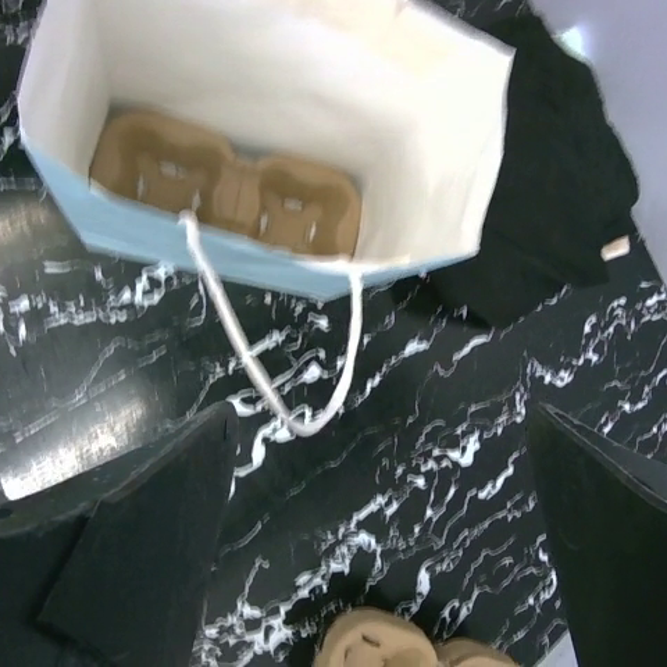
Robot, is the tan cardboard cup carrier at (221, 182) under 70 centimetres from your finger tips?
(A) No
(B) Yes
B

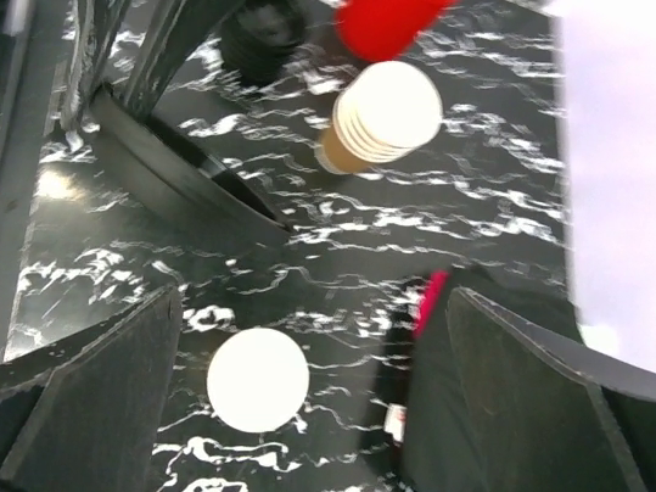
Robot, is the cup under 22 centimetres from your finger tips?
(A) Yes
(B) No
B

